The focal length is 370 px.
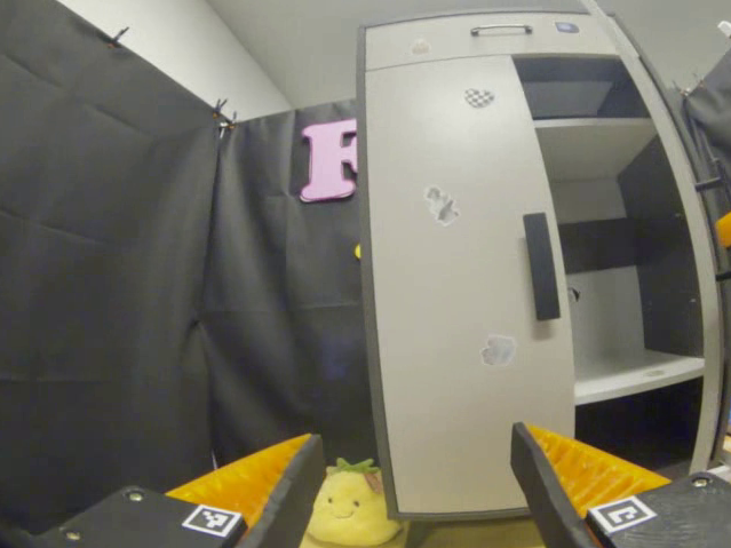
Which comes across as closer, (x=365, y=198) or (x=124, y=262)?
(x=365, y=198)

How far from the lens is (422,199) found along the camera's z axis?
0.493m

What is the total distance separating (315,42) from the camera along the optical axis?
2059 mm

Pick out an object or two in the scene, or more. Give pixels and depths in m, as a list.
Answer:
- pale grey shoe cabinet [482,40]: 0.493 m
- white shelves [638,372]: 0.461 m
- dark vertical handle [542,268]: 0.400 m
- yellow plush toy [354,510]: 0.514 m

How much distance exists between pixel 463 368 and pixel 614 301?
1.491 ft

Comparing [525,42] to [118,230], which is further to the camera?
[118,230]

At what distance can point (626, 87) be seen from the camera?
1.567 feet

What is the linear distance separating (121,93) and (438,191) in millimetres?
988

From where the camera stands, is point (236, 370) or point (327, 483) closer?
point (327, 483)

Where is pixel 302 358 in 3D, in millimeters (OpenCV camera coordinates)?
(-197, 295, 1089)

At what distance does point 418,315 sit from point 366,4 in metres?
2.261

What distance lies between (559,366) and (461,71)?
533mm

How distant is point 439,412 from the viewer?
0.451m

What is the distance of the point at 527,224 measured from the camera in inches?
16.16

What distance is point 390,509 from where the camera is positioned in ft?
1.492

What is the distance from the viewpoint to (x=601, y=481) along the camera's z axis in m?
0.082

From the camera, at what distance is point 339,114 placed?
1225mm

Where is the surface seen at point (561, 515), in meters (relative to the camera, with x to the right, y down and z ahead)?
(0.051, 0.080, 0.071)
